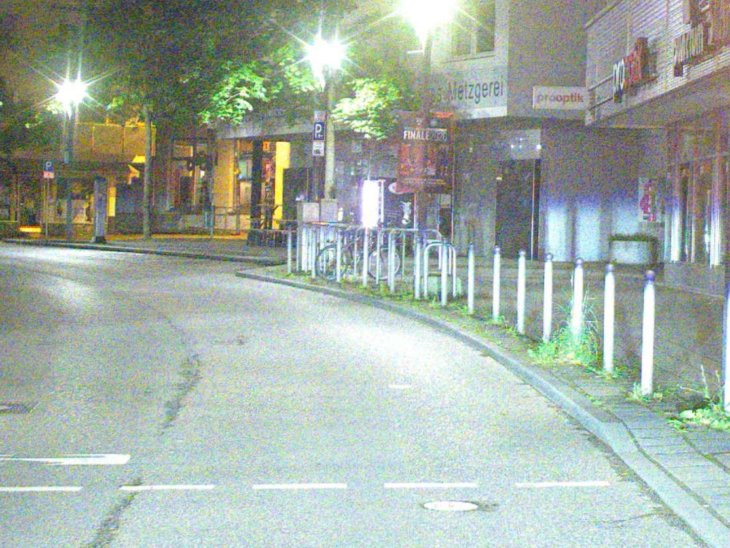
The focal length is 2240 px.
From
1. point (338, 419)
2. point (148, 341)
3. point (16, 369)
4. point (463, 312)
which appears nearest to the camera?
point (338, 419)

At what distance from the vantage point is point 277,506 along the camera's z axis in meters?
11.6

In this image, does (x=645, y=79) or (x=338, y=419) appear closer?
(x=338, y=419)

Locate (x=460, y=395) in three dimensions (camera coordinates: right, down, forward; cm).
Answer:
(76, 95, 1768)

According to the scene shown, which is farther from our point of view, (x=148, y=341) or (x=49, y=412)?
(x=148, y=341)

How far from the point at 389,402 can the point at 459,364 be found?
4.15 metres

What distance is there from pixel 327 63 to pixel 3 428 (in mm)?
40873

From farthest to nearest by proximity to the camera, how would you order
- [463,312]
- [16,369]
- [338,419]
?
[463,312], [16,369], [338,419]

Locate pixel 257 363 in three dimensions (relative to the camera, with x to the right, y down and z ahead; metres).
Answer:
(-1.03, 0.85, 21.53)

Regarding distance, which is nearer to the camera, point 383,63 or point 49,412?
point 49,412

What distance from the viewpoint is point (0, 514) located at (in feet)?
36.8

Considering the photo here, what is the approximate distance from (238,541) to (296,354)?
12.2 m

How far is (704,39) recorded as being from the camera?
28807 millimetres

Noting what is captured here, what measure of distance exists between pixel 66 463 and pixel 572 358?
7.72 metres

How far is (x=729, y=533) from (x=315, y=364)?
11418 mm

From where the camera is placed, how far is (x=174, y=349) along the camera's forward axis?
23.4 meters

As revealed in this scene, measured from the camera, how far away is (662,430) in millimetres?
14136

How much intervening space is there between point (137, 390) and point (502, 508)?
7283 millimetres

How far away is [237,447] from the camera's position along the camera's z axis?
45.8 feet

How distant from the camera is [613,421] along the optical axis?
1462cm

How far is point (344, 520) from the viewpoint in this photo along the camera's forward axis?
1091cm

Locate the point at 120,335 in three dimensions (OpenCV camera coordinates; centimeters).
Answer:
(-275, 68, 2540)

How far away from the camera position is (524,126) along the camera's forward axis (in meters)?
52.9
